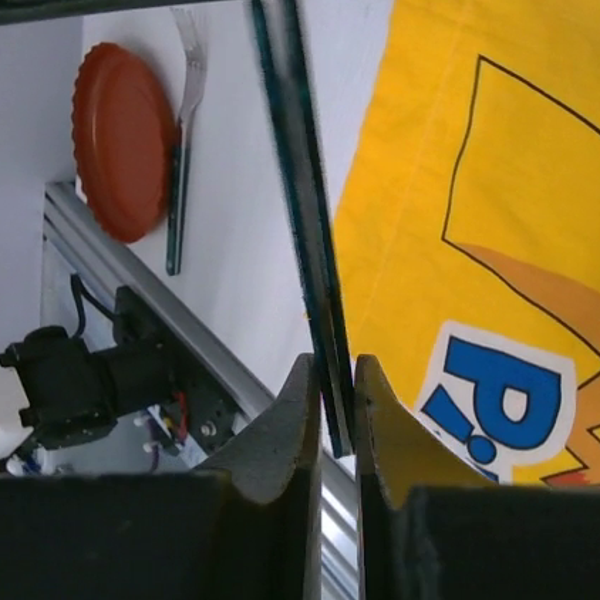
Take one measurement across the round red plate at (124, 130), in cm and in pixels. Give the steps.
Real size ≈ 16.5 cm
Edge pixels: (123, 49), (123, 240)
Apparent size = 240 - 49 = 191 px
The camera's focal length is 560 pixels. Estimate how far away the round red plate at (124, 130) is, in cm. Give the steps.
Distance from the camera = focal length * real size / apparent size = 560 * 16.5 / 191 = 48.4 cm
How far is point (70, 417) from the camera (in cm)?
41.7
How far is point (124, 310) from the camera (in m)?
0.552
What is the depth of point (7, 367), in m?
0.403
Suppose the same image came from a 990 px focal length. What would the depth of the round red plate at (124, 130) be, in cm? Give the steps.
Distance from the camera = focal length * real size / apparent size = 990 * 16.5 / 191 = 85.5 cm
